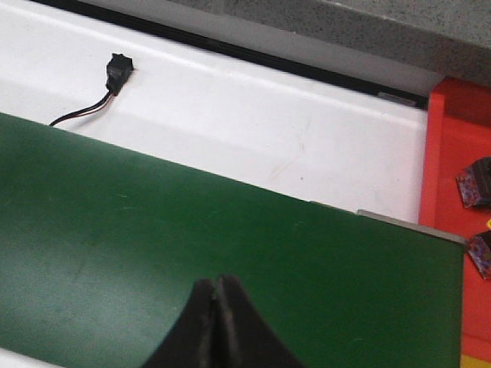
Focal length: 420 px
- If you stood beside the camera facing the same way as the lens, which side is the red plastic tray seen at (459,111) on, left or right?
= right
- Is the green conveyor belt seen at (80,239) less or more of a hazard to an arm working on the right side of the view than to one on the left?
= less
